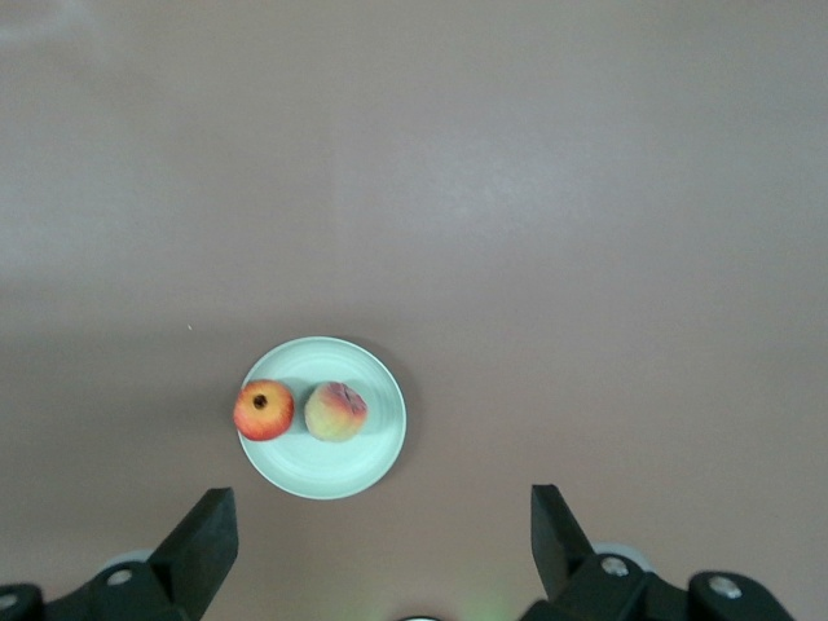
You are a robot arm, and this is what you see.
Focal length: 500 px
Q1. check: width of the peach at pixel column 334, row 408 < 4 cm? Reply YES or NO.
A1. NO

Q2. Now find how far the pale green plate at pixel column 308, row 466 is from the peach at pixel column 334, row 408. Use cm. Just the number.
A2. 12.7

